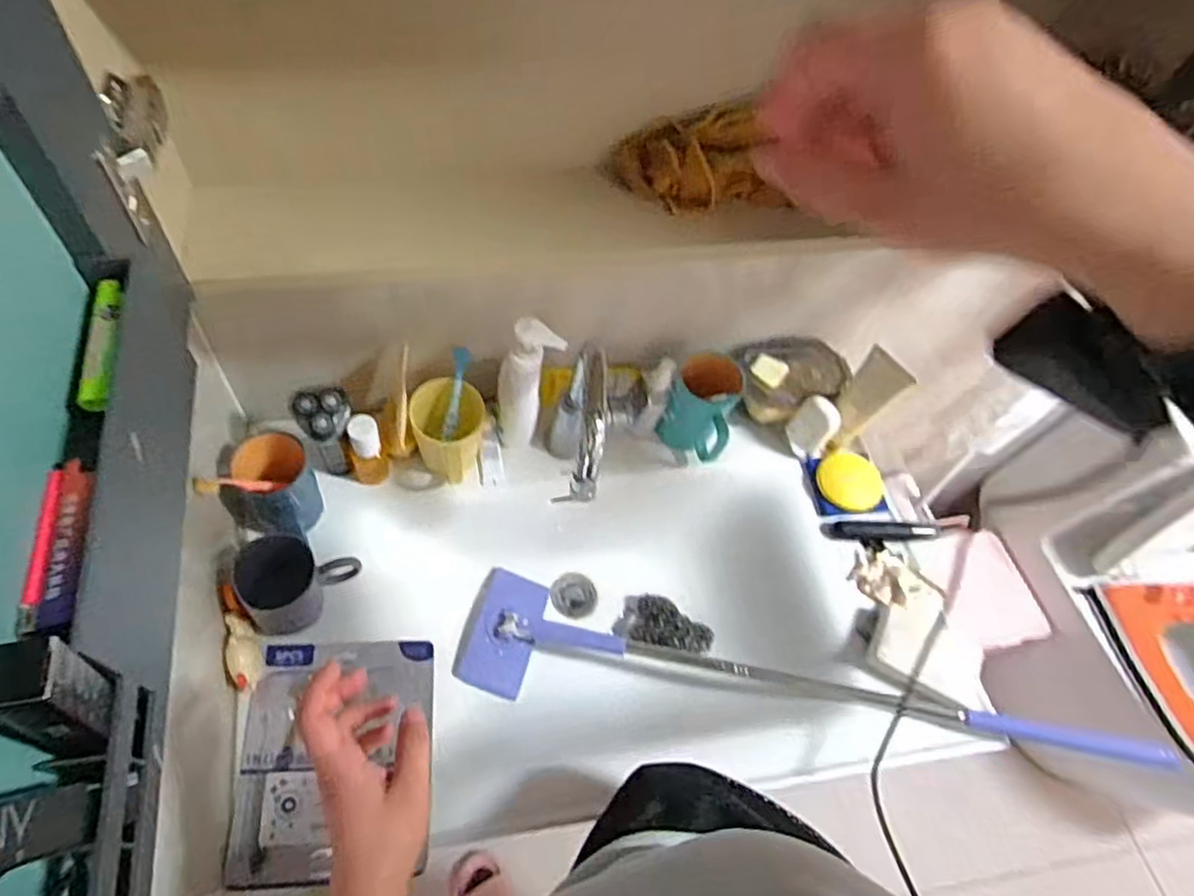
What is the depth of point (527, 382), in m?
0.743
